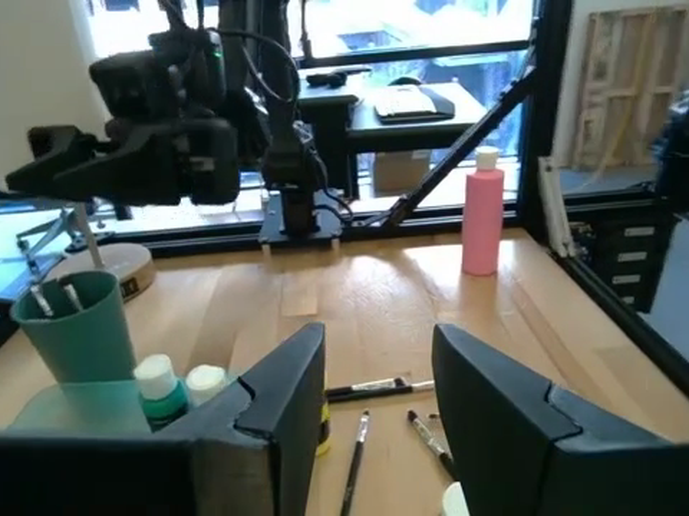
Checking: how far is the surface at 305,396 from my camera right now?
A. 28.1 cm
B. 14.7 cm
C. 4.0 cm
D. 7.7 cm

D.

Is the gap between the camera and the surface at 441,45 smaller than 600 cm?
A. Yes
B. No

A.

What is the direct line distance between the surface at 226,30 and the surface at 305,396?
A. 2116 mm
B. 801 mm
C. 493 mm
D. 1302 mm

C.

